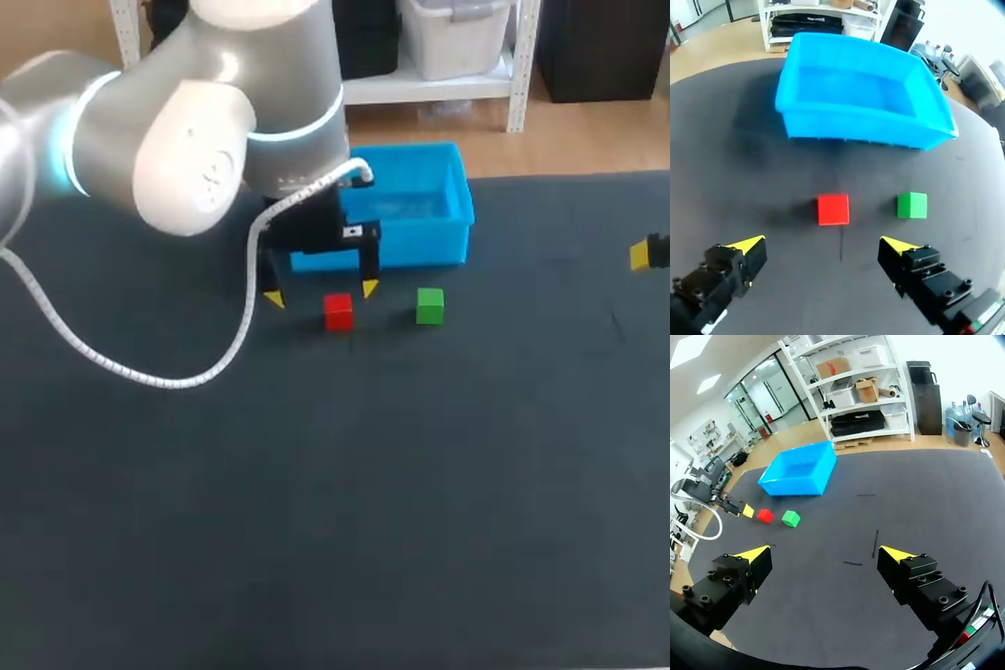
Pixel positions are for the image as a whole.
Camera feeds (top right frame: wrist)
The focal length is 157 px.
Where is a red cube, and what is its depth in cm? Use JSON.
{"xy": [832, 209], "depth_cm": 15.1}
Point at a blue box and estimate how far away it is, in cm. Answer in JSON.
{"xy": [815, 125], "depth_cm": 16.2}
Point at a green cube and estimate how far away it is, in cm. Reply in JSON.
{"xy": [911, 205], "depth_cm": 15.9}
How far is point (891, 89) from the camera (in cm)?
22.8
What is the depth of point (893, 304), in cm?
15.8
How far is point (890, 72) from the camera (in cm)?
21.8
